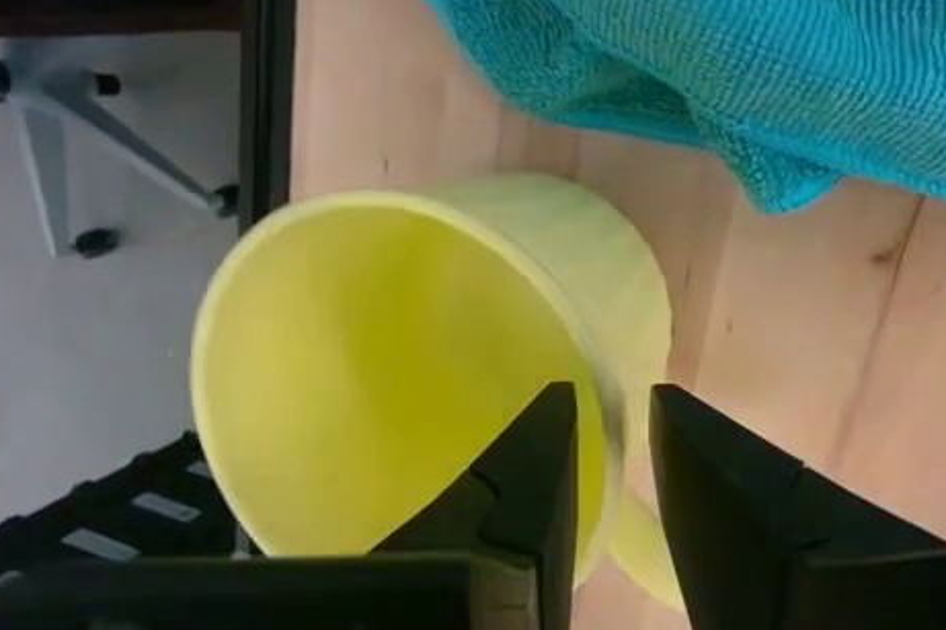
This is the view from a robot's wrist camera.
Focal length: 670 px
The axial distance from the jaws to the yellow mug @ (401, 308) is 0.070 meters.
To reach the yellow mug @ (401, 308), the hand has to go left.
